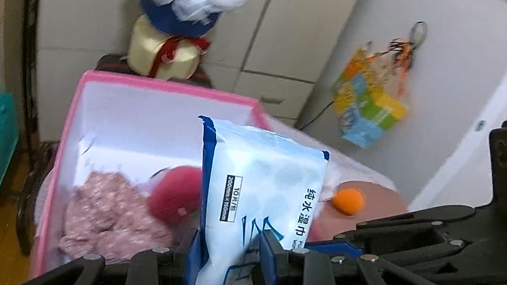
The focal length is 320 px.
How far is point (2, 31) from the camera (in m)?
0.797
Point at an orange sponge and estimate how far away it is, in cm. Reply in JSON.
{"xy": [350, 201], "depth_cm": 42.8}
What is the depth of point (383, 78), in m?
0.793
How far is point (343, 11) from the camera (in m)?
1.011
